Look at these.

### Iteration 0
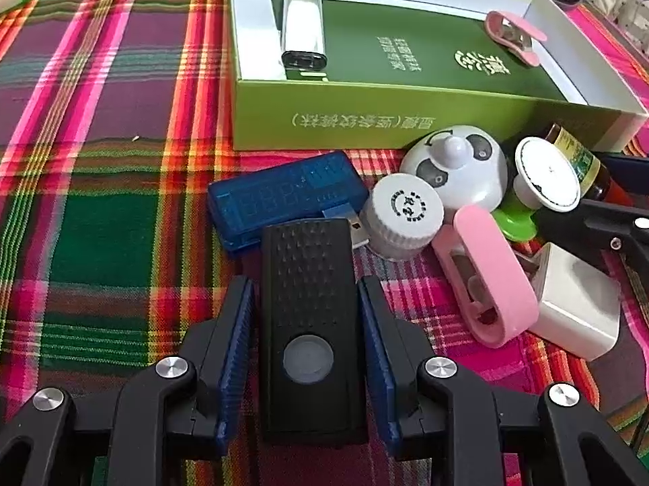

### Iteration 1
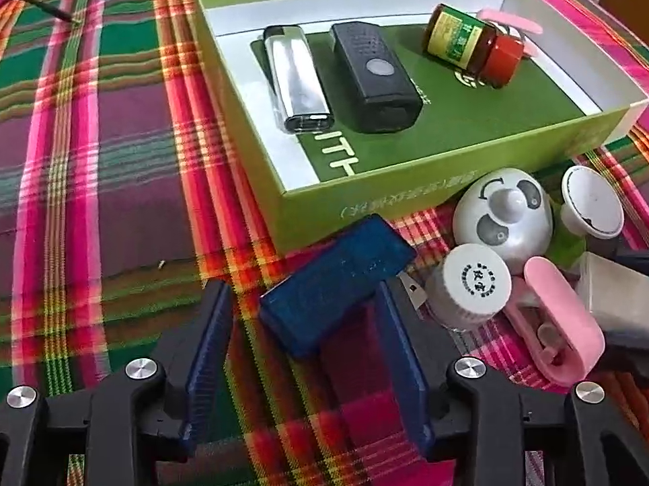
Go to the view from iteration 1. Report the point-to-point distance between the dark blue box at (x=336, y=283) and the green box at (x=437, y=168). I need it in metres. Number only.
0.051
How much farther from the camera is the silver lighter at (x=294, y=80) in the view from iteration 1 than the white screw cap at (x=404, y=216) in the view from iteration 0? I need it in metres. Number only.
0.056
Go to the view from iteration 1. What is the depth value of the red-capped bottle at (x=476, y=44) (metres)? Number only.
0.200
